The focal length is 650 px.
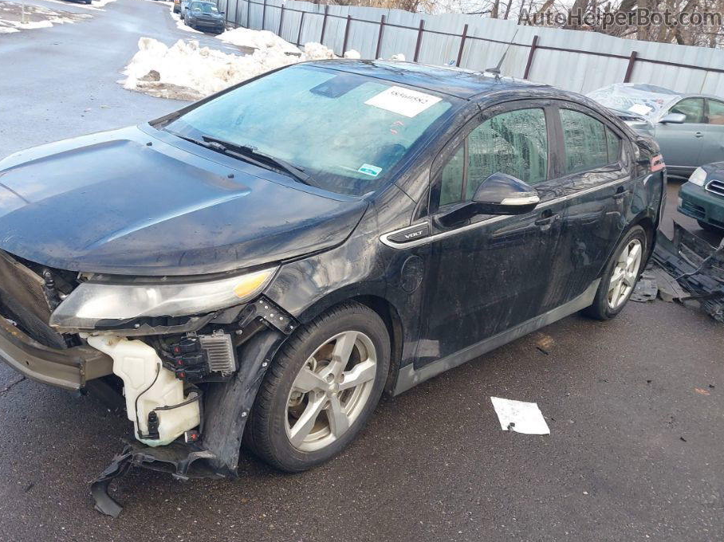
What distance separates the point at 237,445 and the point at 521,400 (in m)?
2.02

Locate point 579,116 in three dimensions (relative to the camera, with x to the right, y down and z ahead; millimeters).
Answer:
(1400, -995, 4256)

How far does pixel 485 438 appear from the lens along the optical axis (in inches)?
137

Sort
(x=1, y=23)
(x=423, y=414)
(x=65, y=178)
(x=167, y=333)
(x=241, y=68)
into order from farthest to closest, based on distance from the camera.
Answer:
1. (x=1, y=23)
2. (x=241, y=68)
3. (x=423, y=414)
4. (x=65, y=178)
5. (x=167, y=333)

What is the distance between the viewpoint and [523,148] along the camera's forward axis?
3.74 metres

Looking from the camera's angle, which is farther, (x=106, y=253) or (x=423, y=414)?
(x=423, y=414)

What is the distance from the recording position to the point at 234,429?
99.0 inches

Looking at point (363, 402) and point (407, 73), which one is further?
point (407, 73)

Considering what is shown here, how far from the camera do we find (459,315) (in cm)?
345

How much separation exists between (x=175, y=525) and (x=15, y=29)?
2308 cm

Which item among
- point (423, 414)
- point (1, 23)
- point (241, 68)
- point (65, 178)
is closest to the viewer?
point (65, 178)

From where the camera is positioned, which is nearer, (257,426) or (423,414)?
(257,426)

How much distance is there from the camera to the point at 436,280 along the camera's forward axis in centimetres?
320

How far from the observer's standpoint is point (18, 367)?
245cm

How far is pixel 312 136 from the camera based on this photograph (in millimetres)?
3423

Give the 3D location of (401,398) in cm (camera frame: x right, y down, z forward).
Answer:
(23, 73, 372)

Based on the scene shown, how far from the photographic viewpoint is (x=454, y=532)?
278 centimetres

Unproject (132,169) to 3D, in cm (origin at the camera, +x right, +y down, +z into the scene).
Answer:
(-109, -48, 307)

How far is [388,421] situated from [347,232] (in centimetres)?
122

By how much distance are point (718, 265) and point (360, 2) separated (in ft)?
96.7

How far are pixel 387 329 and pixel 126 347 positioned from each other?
1266mm

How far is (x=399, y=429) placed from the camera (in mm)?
3432

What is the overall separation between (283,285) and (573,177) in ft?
7.61
